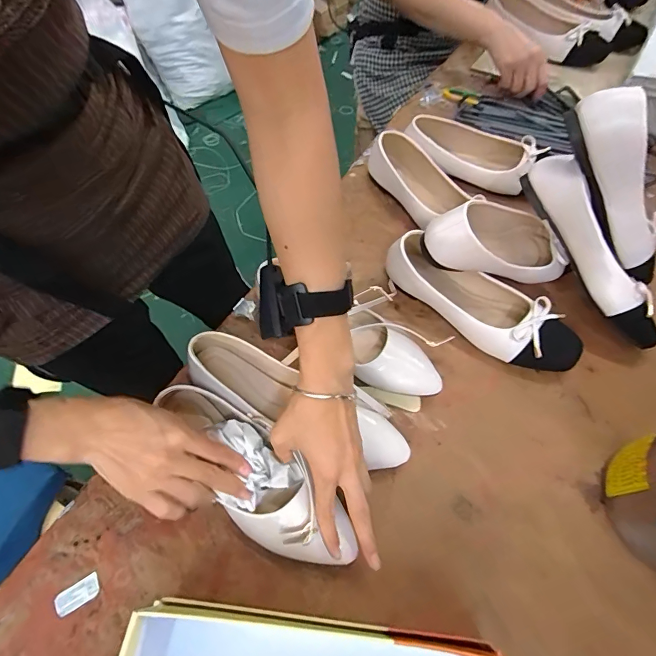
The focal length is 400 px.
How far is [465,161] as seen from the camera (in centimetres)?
65.5

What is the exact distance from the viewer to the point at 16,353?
0.489m

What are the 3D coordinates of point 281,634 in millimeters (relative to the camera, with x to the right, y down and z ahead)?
(-44, 292, 382)

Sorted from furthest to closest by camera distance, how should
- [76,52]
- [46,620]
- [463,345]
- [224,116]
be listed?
[224,116] → [463,345] → [46,620] → [76,52]

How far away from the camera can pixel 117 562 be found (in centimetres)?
39.2

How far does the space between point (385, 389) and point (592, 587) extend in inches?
10.59

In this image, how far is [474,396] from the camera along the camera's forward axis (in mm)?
474

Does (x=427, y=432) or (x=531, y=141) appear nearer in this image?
(x=427, y=432)

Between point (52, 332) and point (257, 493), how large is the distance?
0.323 meters

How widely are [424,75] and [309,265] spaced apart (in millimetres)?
887

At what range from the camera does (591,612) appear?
1.213ft

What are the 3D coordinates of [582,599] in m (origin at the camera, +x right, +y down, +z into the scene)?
(0.238, 0.255, 0.376)

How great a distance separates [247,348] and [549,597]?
15.38 inches

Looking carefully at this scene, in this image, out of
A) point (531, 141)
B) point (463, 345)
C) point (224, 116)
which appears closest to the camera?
point (463, 345)

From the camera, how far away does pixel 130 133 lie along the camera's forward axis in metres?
0.428

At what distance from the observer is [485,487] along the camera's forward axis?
0.420m

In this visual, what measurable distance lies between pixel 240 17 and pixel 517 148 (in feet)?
1.796

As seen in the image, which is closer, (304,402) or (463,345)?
(304,402)

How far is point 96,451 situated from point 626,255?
0.612 metres

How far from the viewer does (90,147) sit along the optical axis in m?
0.385

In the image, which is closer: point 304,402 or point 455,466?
point 304,402

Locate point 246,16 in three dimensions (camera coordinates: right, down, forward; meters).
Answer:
(-0.047, -0.179, 0.231)

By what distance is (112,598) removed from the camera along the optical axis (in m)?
0.378
